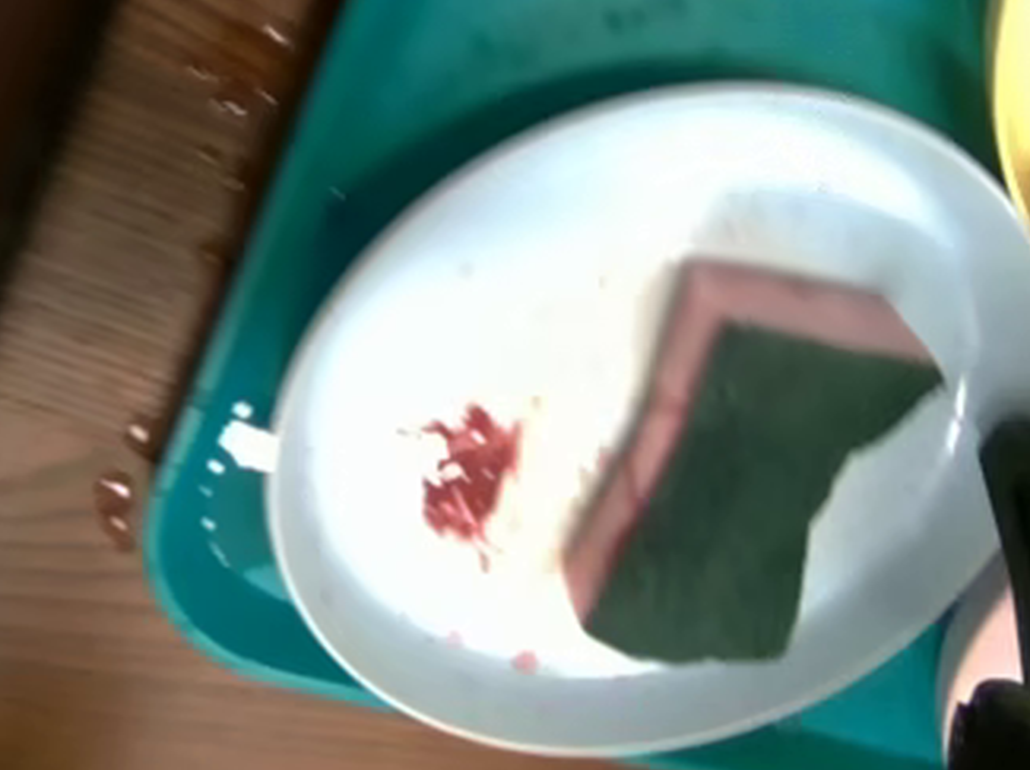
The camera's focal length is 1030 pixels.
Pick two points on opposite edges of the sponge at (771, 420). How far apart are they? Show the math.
Real size ≈ 9.8 cm
Endpoints: (673, 662), (828, 283)
Size in the image = √((828 - 673)² + (662 - 283)²) = 409 px
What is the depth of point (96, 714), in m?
0.29
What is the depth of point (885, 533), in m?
0.28
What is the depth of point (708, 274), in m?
0.23
